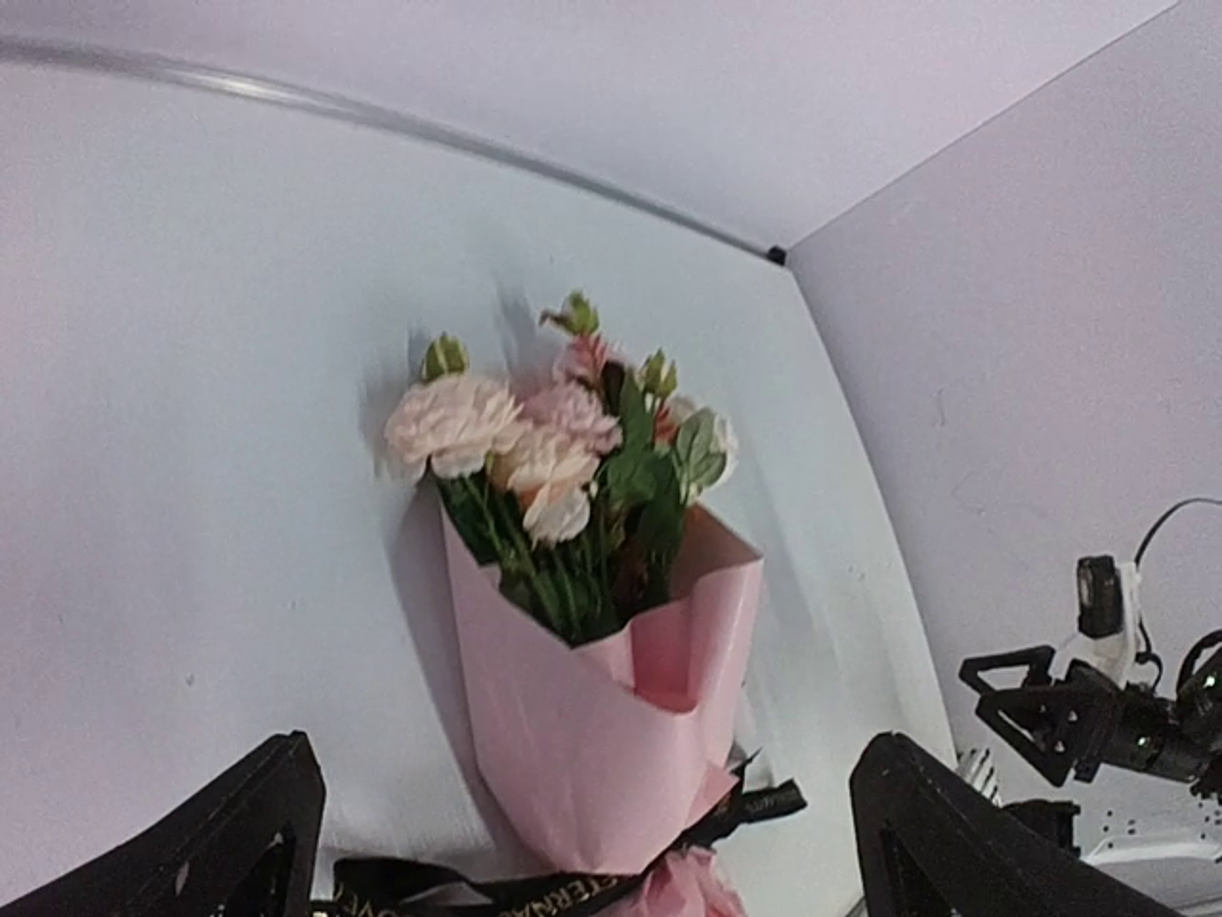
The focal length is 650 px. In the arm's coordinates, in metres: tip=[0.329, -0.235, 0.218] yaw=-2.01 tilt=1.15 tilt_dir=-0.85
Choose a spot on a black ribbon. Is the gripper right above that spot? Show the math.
Black ribbon: pixel (375, 887)
Spot straight below the gripper: (262, 764)
Offset right in the picture ≈ 0.048 m
Offset up in the picture ≈ -0.047 m
Picture right, in the arm's axes = (cos(yaw), sin(yaw)) = (cos(-2.01), sin(-2.01)) = (-0.425, -0.905)
Picture up, in the arm's axes = (-sin(yaw), cos(yaw)) = (0.905, -0.425)
Move = offset right × picture right + offset up × picture up = 0.048 × (-0.425, -0.905) + (-0.047) × (0.905, -0.425) = (-0.063, -0.023) m
Target = tip + move = (0.329, -0.235) + (-0.063, -0.023) = (0.266, -0.258) m
Distance to move = √((-0.063)² + (-0.023)²) = 0.067 m
Lined up (within 0.02 m)? 0.067 ≥ 0.02, so no
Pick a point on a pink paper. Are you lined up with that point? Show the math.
Pink paper: pixel (604, 736)
Spot straight below the gripper: (262, 764)
Offset right in the picture ≈ 0.124 m
Offset up in the picture ≈ 0.026 m
Picture right, in the arm's axes = (cos(yaw), sin(yaw)) = (cos(-2.01), sin(-2.01)) = (-0.425, -0.905)
Picture up, in the arm's axes = (-sin(yaw), cos(yaw)) = (0.905, -0.425)
Move = offset right × picture right + offset up × picture up = 0.124 × (-0.425, -0.905) + 0.026 × (0.905, -0.425) = (-0.029, -0.123) m
Target = tip + move = (0.329, -0.235) + (-0.029, -0.123) = (0.300, -0.358) m
Distance to move = √((-0.029)² + (-0.123)²) = 0.126 m
Lined up (within 0.02 m)? 0.126 ≥ 0.02, so no
